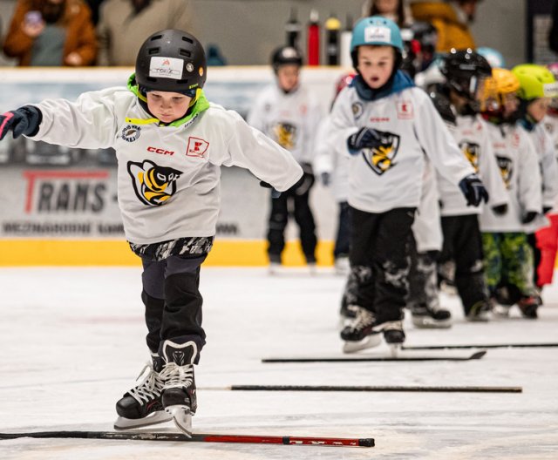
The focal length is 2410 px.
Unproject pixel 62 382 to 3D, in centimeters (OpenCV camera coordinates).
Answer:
(-75, 53, 840)

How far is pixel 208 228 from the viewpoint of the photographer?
7.03m

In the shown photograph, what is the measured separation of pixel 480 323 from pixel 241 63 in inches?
562

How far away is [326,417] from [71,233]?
46.0ft

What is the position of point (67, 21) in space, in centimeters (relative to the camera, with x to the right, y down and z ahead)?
(-194, -192, 2215)

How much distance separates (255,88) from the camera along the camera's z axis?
67.2 ft

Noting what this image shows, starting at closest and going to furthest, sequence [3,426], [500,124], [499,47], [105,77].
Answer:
[3,426] < [500,124] < [105,77] < [499,47]

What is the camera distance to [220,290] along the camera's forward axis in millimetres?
16247

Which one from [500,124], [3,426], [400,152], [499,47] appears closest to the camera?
[3,426]

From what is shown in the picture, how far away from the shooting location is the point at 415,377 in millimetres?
8700

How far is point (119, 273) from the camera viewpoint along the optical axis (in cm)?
1913

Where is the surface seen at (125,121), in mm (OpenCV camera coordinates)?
(-439, -310, 6886)

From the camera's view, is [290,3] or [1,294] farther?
[290,3]

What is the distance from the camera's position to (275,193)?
24.1 ft

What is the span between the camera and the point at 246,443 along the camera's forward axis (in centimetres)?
622

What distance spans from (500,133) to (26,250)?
27.9 feet

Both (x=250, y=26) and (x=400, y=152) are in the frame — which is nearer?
(x=400, y=152)

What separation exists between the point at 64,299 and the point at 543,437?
8933 millimetres

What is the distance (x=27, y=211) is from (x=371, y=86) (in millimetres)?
11095

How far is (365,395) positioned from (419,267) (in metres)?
4.70

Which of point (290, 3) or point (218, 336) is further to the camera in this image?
point (290, 3)

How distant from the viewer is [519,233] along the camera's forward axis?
13.5m

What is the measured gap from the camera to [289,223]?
812 inches
